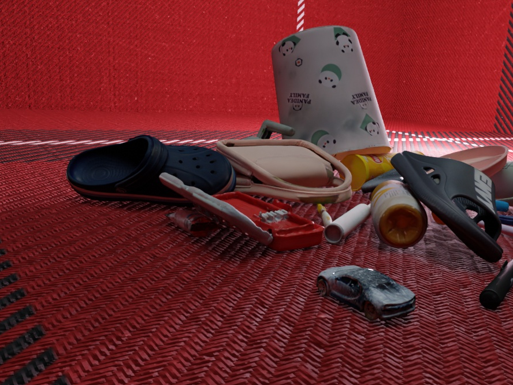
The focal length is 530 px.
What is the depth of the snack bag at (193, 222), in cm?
67.5
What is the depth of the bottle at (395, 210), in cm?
73.6
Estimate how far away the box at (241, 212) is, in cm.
67.9
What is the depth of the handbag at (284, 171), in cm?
86.3
